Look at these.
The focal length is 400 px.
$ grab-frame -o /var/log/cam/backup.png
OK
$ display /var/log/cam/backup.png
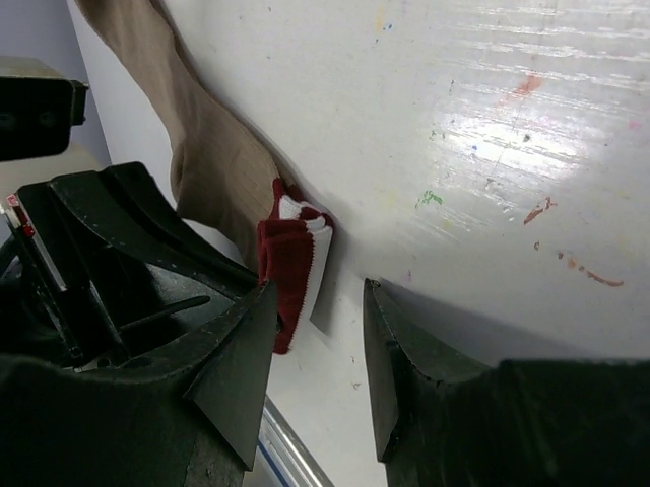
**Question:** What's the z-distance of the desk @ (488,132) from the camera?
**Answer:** Somewhere near 3.7 inches.

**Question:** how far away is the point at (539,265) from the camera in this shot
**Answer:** 3.7 inches from the camera.

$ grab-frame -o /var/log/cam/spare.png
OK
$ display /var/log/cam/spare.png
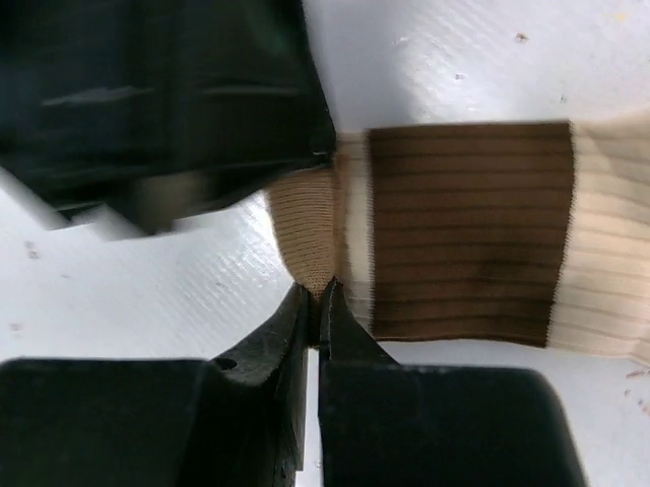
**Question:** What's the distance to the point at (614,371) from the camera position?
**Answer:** Approximately 5.4 inches.

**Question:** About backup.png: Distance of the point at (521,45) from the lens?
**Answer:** I'd say 3.2 inches.

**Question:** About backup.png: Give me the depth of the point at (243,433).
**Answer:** That's 3.7 inches.

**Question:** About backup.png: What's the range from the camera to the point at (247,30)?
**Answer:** It's about 6.6 inches away.

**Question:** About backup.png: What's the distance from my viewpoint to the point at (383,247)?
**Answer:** About 5.4 inches.

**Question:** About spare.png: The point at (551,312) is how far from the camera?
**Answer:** About 5.5 inches from the camera.

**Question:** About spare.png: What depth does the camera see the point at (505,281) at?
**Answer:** Around 5.5 inches.

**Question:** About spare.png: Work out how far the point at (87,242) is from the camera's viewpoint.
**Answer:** Looks like 7.0 inches.

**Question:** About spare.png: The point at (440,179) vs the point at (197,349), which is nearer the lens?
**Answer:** The point at (440,179) is the nearer one.

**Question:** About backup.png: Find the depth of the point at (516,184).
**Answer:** The camera is 3.6 inches from the point at (516,184).

